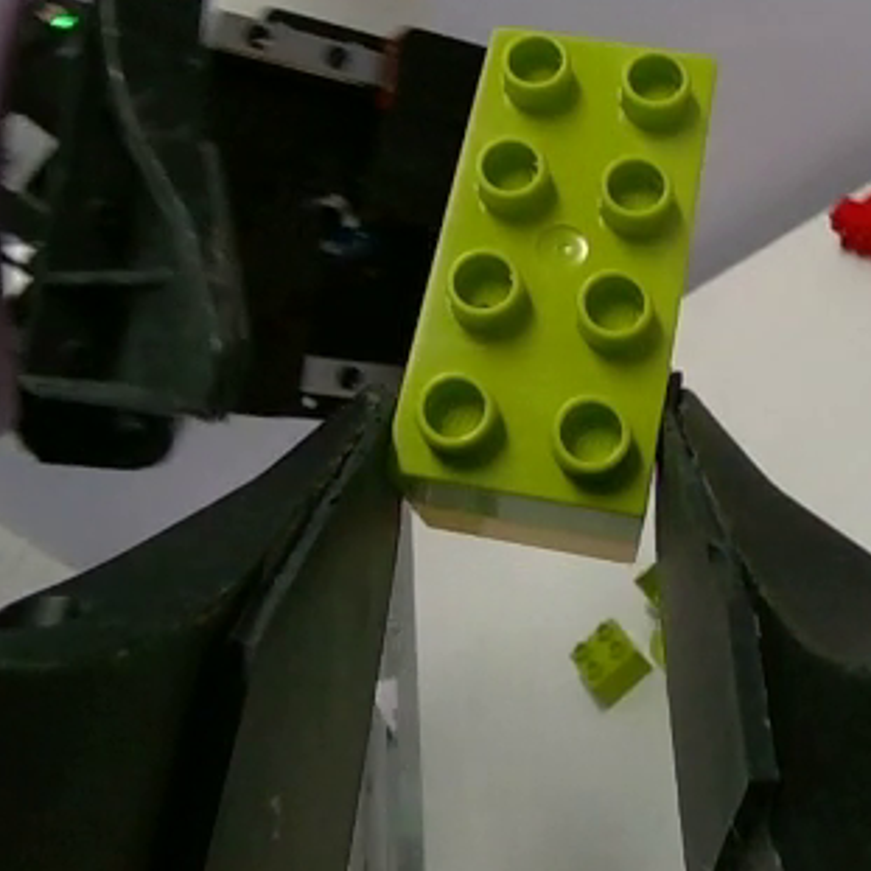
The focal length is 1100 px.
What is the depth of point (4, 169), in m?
0.30
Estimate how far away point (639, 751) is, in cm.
54.9
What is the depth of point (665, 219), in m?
0.14
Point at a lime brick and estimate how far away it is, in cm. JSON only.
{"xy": [536, 371], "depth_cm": 13.2}
